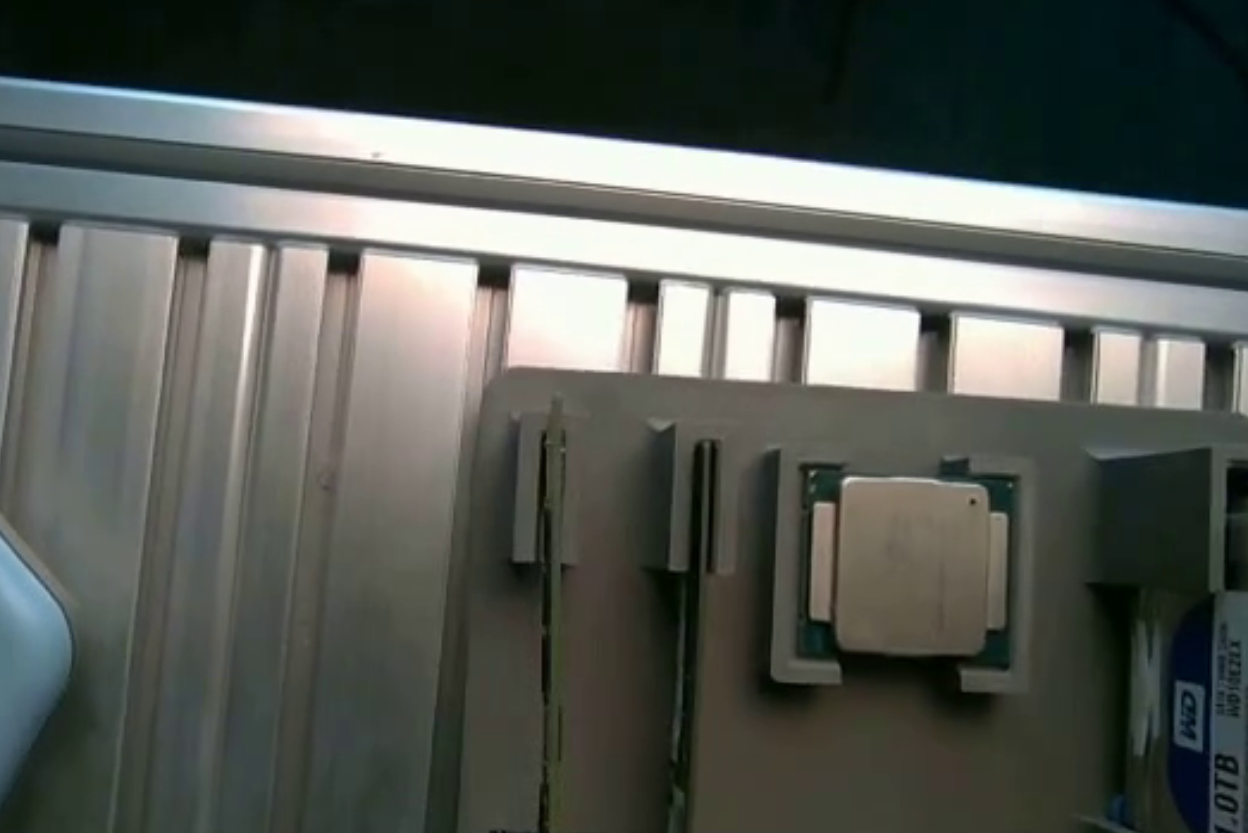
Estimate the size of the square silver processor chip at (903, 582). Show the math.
True size ~ 4.3 cm
Endpoints: (903, 478), (903, 655)
Size in pixels = 655 - 478 = 177 px
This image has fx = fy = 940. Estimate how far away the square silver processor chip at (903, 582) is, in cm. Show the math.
Depth = focal length * true size / size in pixels = 940 * 4.3 / 177 = 22.8 cm
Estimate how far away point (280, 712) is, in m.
0.242
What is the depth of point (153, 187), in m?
0.247
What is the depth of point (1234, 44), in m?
1.186
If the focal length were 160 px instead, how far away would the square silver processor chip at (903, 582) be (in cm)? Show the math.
Depth = focal length * true size / size in pixels = 160 * 4.3 / 177 = 3.9 cm
